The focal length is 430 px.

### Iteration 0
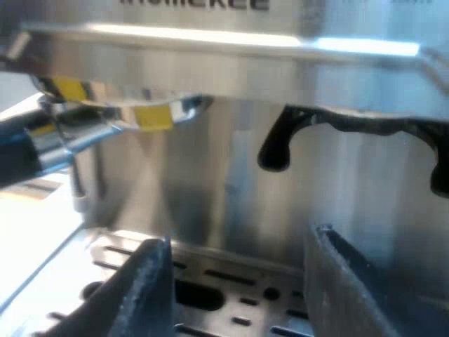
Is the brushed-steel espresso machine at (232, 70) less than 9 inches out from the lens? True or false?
True
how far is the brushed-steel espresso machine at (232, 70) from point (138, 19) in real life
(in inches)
1.1 inches
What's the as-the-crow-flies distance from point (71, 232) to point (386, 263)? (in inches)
9.2 inches
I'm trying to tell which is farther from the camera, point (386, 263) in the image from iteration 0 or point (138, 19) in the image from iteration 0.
Point (386, 263) in the image from iteration 0
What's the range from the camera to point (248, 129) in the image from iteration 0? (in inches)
10.0 inches

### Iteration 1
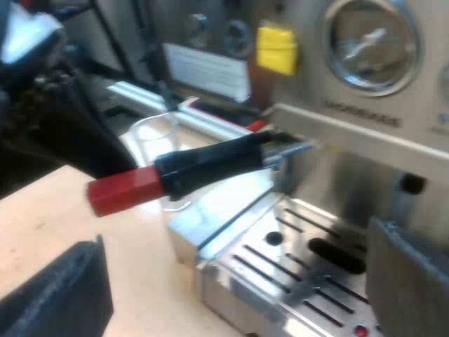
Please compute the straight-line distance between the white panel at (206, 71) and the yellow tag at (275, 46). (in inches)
2.7 inches
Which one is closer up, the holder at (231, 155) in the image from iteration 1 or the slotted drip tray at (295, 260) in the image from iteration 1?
The holder
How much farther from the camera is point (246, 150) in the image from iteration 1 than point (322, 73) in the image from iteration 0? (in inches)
7.7 inches
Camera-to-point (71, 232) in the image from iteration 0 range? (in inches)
13.4 inches
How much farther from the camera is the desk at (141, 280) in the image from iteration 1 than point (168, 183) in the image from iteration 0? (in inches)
6.6 inches
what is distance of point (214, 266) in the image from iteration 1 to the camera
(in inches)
15.4 inches
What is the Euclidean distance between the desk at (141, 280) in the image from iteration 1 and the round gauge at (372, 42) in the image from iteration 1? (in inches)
14.4 inches
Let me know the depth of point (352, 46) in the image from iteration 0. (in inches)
4.0 inches
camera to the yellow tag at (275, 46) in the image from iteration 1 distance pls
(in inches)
8.2 inches
